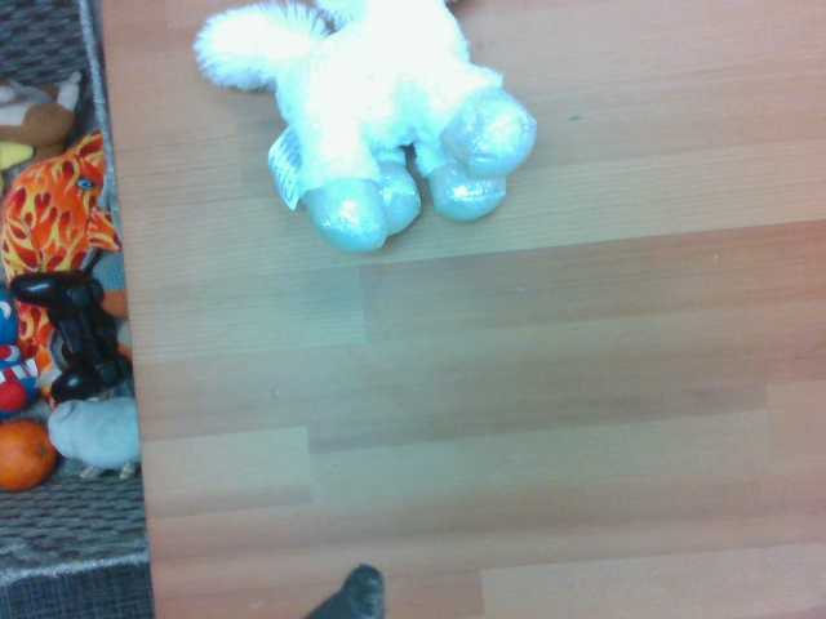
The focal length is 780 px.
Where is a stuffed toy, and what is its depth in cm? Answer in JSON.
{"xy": [377, 83], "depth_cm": 37.3}
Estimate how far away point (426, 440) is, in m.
0.427
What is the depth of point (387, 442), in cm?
42.7
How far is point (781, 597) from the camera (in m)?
0.421
